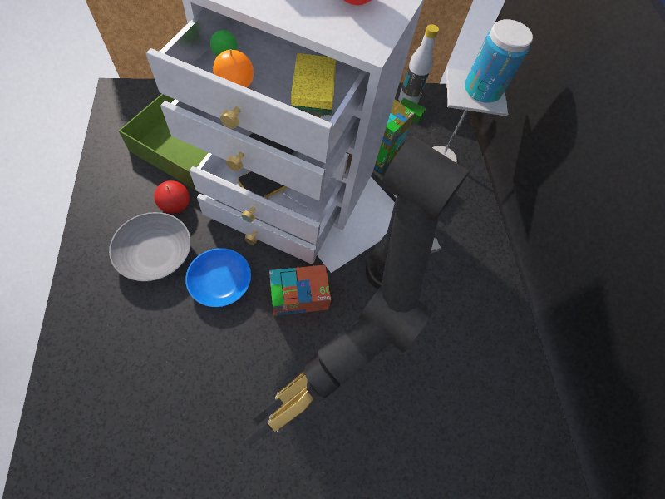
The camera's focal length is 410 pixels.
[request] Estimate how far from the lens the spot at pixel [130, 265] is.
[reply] Around 89.9 cm
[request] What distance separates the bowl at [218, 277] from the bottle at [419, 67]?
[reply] Around 74.9 cm
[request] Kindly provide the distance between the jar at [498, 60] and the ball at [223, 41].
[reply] Around 52.6 cm
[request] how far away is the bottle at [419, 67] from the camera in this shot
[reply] Around 109.2 cm
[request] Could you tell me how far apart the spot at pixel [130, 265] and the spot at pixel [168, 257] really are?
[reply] Around 8.0 cm
